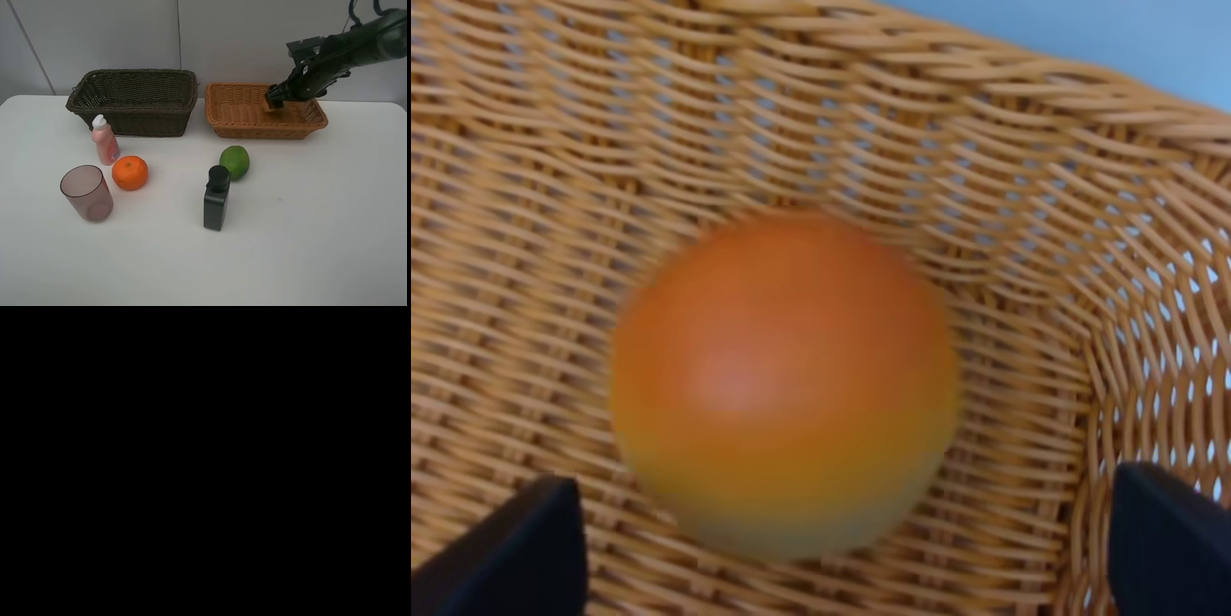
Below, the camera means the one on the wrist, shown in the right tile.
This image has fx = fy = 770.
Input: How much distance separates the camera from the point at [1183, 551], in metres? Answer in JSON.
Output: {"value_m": 0.100}
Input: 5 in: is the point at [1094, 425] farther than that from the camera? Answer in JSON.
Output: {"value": true}
